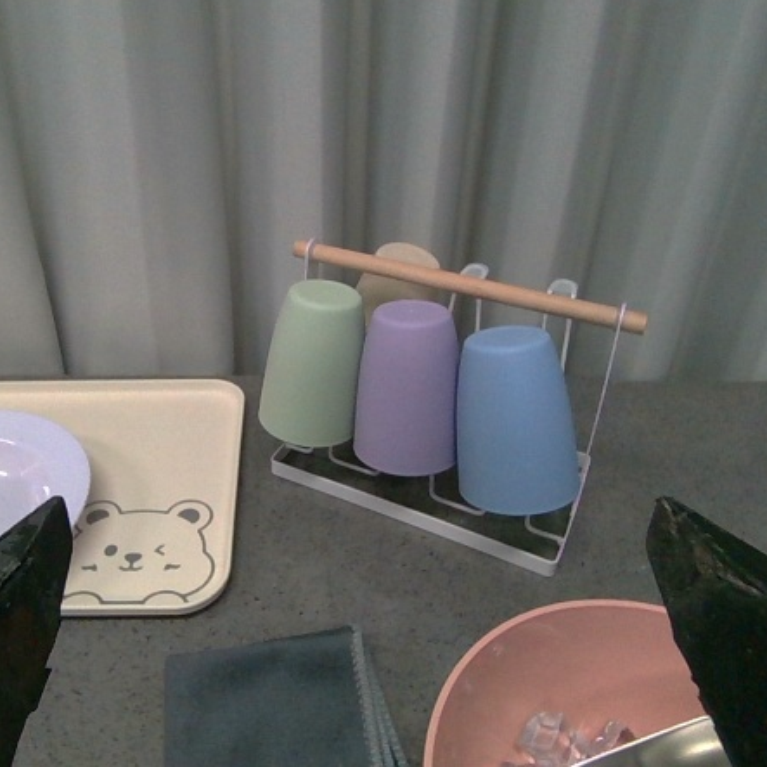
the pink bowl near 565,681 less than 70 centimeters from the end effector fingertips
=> yes
